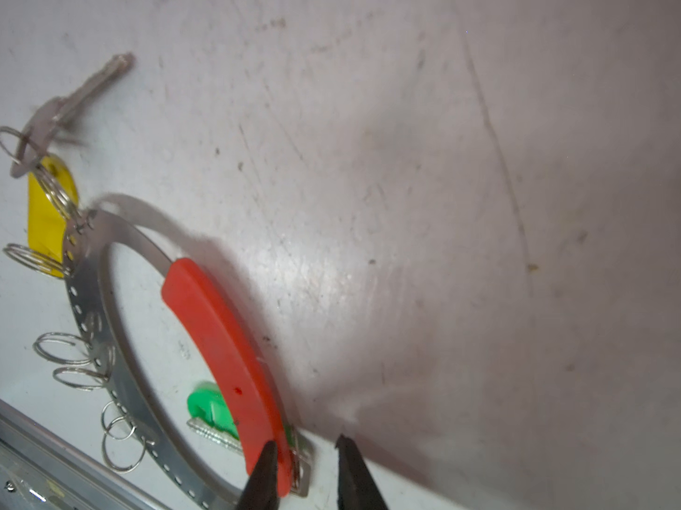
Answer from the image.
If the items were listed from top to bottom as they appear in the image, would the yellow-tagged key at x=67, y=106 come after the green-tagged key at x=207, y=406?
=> no
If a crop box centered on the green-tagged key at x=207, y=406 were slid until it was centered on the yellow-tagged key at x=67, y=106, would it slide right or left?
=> left
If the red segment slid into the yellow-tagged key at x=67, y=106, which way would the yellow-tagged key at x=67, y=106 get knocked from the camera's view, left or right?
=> left
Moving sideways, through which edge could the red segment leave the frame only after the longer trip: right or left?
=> right
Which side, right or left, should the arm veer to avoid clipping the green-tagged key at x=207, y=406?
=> right
